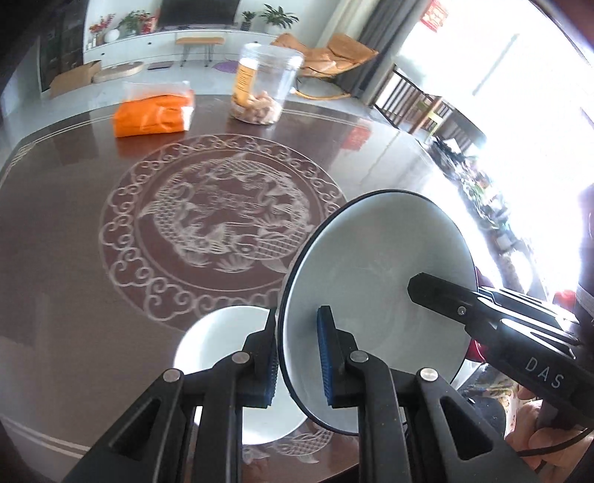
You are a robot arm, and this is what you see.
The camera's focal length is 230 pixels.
Q1. Determine whether the spot at x=296, y=131 or the plain white bowl located at x=219, y=341 is closer to the camera. Answer in JSON.
A1. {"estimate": "plain white bowl located at x=219, y=341"}

Q2. dist the spot at x=296, y=131 to the plain white bowl located at x=219, y=341? (Unit: millimeters) No need to be exact. Answer in JSON.
A2. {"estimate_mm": 414}

Q3. Does the camera see the spot at x=450, y=224 at a greater distance than the spot at x=287, y=159? Answer in JSON.
A3. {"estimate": false}

Q4. Which one is more distant from the lens: the spot at x=423, y=226 or the spot at x=456, y=212? Answer in JSON.
A4. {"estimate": "spot at x=456, y=212"}

Q5. How far away from the viewer does the spot at x=464, y=119 sit? (Unit: millimeters) No need to be exact. Answer in JSON.
A5. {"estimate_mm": 2087}

Q6. What's the length of the vector from the spot at x=423, y=226 to the spot at x=456, y=212? (Unit: millimeters) No need to be exact. Answer in JSON.
A6. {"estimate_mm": 552}

Q7. Estimate how far from the lens the spot at x=192, y=230 is. (Unit: millimeters) No need to be exact. Answer in JSON.
A7. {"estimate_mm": 249}

